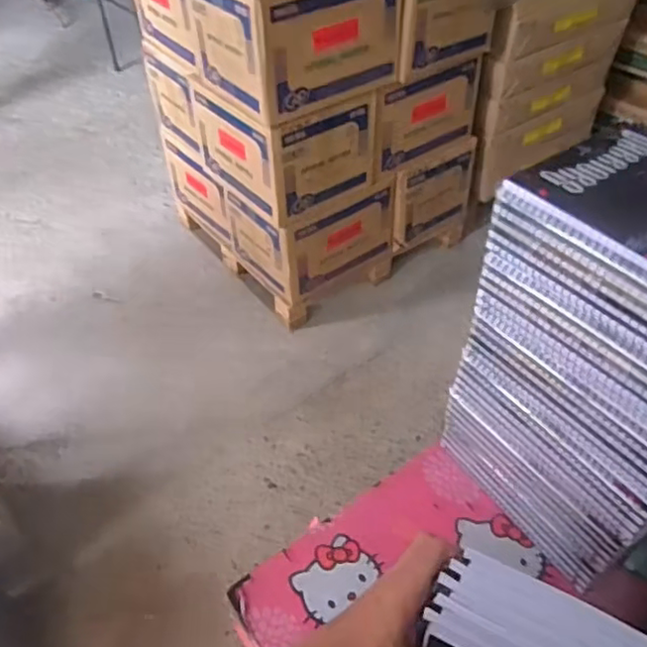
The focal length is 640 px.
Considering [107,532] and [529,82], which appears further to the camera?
[529,82]

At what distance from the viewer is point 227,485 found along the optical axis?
171.6 cm

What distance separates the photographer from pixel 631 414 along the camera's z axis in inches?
17.93

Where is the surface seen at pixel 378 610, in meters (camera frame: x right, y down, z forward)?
(0.035, 0.182, 0.404)

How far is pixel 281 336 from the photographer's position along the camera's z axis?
6.824ft

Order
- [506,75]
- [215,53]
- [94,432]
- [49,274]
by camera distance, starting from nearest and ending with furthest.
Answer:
[215,53], [94,432], [506,75], [49,274]

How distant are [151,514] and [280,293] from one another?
77.9 cm

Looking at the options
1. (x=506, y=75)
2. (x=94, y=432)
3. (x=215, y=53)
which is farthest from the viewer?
(x=506, y=75)

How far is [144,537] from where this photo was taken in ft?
5.375

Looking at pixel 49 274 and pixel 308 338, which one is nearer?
pixel 308 338

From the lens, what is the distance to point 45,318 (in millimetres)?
2261

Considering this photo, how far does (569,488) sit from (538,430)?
0.181ft

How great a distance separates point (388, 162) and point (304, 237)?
0.353 metres

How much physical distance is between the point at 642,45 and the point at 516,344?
8.035 feet

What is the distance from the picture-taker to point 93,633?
4.744 ft

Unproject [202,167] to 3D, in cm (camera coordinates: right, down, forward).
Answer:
(-39.4, -50.6, 206.9)

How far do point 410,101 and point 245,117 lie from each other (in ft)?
1.621

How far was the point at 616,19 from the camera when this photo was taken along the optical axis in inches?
89.83

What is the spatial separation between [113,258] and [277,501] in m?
1.342

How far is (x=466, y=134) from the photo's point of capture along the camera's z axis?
7.040 feet

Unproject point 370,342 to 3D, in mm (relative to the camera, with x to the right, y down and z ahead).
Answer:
(149, 61, 2050)

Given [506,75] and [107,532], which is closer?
[107,532]

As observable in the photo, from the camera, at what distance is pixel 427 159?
2.068m
